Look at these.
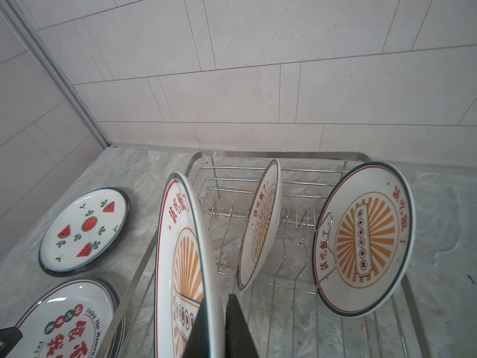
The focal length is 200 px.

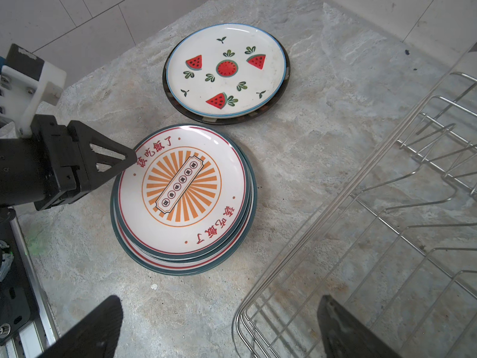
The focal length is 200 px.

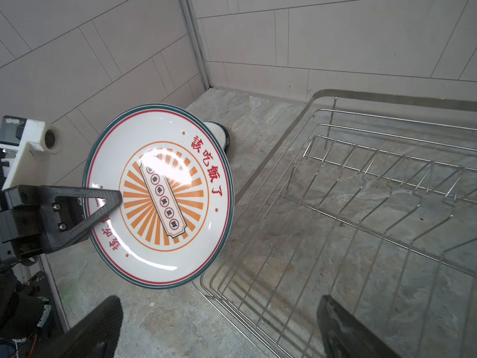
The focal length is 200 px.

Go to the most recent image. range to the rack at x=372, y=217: 14.1 in
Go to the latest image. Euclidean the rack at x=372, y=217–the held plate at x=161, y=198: 13.4 in
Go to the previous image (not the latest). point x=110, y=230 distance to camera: 10.8 in
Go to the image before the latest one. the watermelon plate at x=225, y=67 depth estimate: 14.8 in
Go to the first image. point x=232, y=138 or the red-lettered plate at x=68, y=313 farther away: point x=232, y=138
